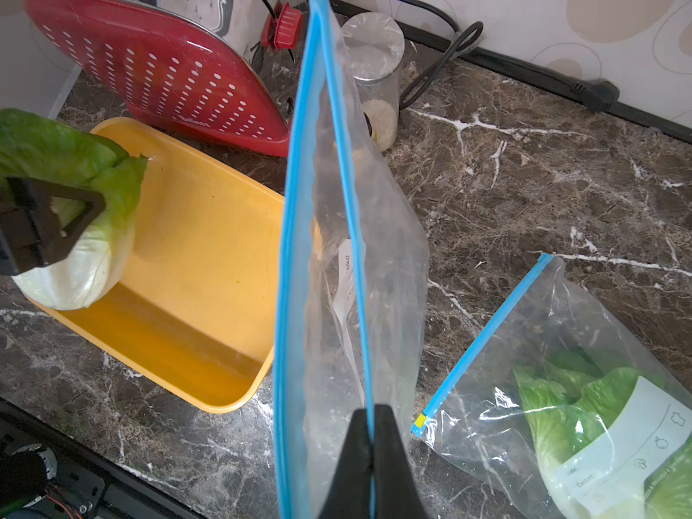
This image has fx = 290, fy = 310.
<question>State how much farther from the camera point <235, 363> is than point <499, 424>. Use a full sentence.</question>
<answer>The offset in depth of point <235, 363> relative to point <499, 424> is 4.3 inches.</answer>
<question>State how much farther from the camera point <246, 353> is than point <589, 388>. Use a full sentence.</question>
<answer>The offset in depth of point <246, 353> relative to point <589, 388> is 5.7 inches.</answer>
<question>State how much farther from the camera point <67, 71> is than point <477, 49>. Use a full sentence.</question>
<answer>The offset in depth of point <67, 71> relative to point <477, 49> is 4.7 inches.</answer>
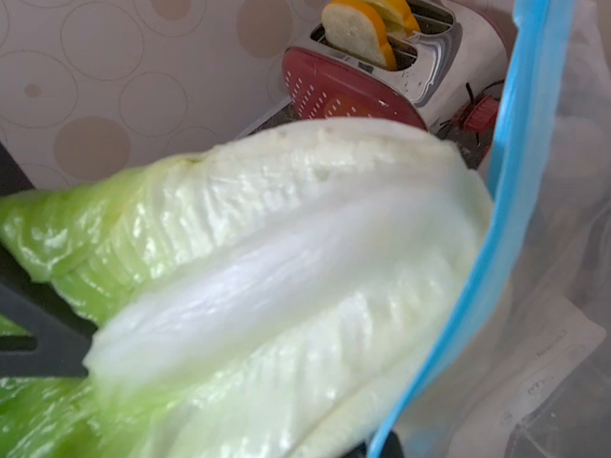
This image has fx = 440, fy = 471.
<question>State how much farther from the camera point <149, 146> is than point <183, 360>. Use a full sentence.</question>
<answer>The offset in depth of point <149, 146> relative to point <183, 360> is 26.2 inches.</answer>
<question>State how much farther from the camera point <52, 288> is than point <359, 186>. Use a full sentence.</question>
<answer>The offset in depth of point <52, 288> relative to point <359, 186> is 1.4 inches.</answer>
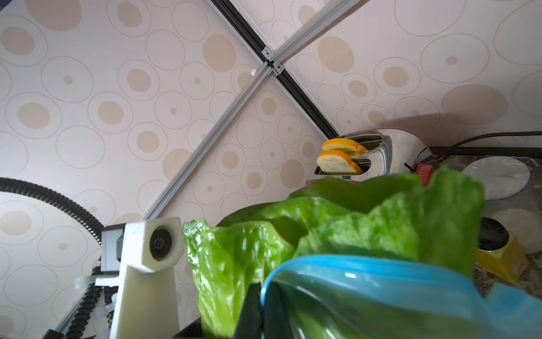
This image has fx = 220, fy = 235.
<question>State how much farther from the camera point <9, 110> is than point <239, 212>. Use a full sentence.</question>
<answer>The offset in depth of point <9, 110> relative to point <239, 212> is 14.7 inches.</answer>
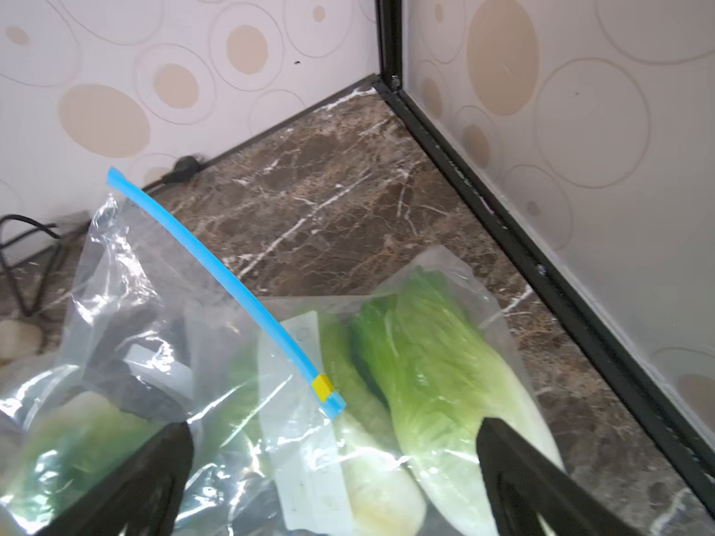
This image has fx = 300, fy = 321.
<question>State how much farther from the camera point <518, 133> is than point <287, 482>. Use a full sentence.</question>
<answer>The offset in depth of point <518, 133> relative to point <287, 482> is 5.3 inches.</answer>
